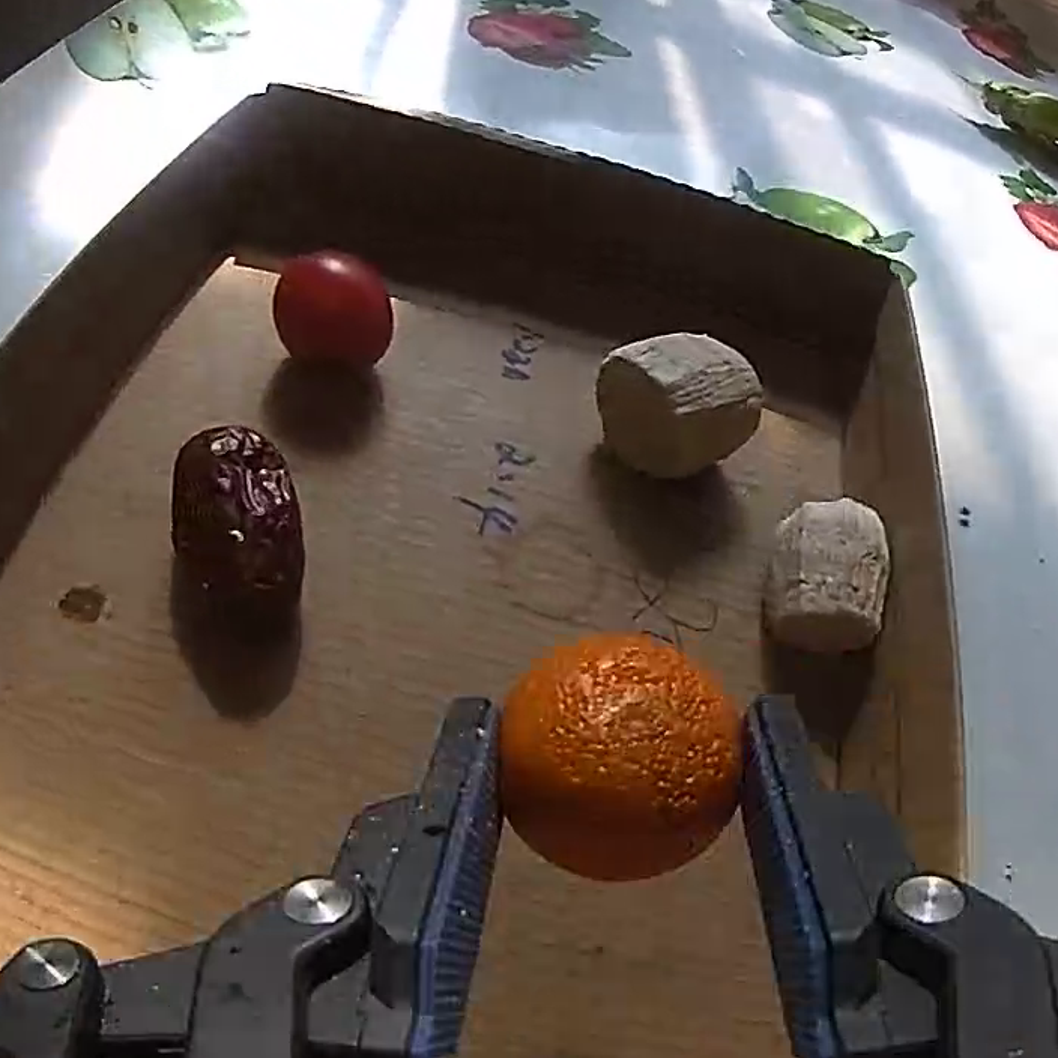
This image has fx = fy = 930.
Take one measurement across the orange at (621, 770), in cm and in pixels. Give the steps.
Real size ≈ 3.3 cm
Edges: (621, 633), (621, 882)
Apparent size = 882 − 633 = 249 px
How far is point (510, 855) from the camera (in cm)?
16.5
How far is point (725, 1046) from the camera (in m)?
0.151
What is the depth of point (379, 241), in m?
0.262
